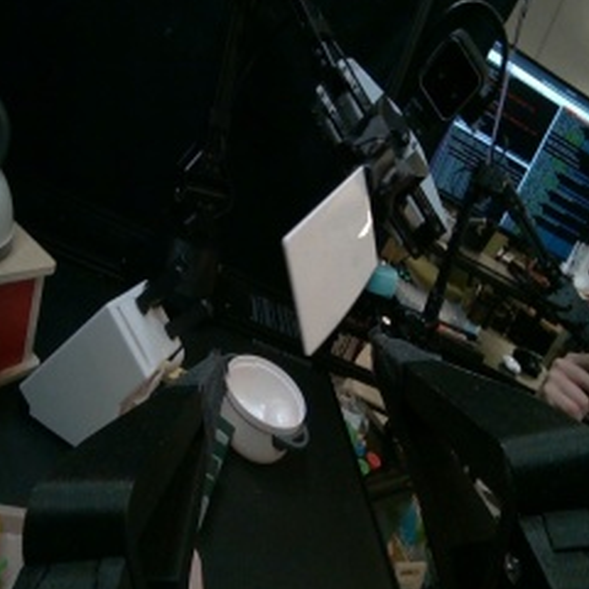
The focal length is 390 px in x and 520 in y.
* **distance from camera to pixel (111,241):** 70.3 centimeters
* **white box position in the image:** (101,364)
